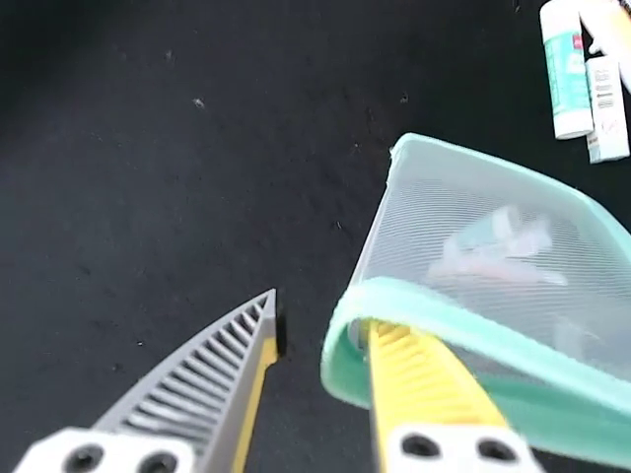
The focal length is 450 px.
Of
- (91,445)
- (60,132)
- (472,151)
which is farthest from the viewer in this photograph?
(60,132)

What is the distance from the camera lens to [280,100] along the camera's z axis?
12.32 inches

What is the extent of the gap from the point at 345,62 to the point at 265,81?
0.06m

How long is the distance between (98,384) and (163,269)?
0.317ft

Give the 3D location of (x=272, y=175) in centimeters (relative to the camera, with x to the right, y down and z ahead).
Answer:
(-2.3, -3.9, 31.1)

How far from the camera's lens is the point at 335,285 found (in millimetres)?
302

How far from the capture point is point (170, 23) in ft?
1.08

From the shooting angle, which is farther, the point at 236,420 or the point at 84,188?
the point at 84,188

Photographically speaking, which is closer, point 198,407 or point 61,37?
point 198,407

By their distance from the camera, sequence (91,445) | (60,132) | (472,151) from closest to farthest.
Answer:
(91,445) → (472,151) → (60,132)

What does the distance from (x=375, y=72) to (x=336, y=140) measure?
0.171ft

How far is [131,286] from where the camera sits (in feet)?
1.06

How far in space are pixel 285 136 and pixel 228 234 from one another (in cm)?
7.9

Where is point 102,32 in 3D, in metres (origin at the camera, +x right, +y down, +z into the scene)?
(-0.152, -0.149, 0.337)

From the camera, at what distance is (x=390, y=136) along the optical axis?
0.985 feet

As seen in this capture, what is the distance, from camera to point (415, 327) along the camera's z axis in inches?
4.01

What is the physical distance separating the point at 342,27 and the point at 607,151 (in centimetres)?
18.5

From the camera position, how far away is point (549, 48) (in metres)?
0.28

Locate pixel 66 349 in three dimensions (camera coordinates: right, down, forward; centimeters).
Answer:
(-17.5, 8.6, 33.1)

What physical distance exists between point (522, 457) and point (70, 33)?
39.0 centimetres

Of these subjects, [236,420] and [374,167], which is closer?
[236,420]

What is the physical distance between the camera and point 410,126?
298 mm

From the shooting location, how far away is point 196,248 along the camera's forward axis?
317 millimetres
